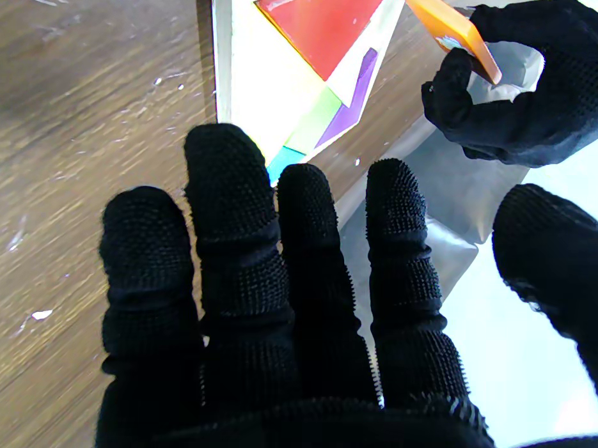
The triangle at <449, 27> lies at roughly 19.4 centimeters from the camera.
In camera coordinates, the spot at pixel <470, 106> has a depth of 20.0 centimeters.
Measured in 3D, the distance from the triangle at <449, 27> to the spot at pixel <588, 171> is 69.5 centimeters.
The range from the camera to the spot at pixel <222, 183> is 7.3 centimeters.
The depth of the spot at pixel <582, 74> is 17.3 centimeters.
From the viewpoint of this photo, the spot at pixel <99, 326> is 23.6 centimeters away.
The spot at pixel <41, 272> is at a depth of 16.4 centimeters.
